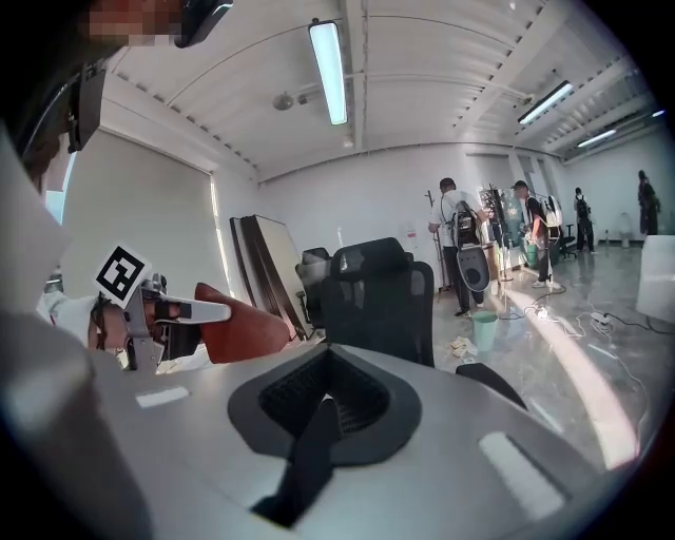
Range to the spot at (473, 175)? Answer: 219.1 cm.
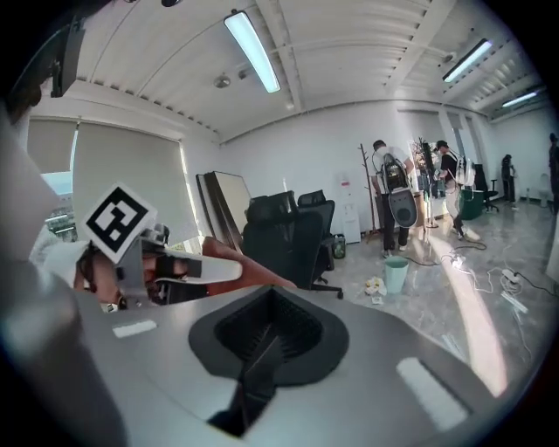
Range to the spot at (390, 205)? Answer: 125.2 cm.
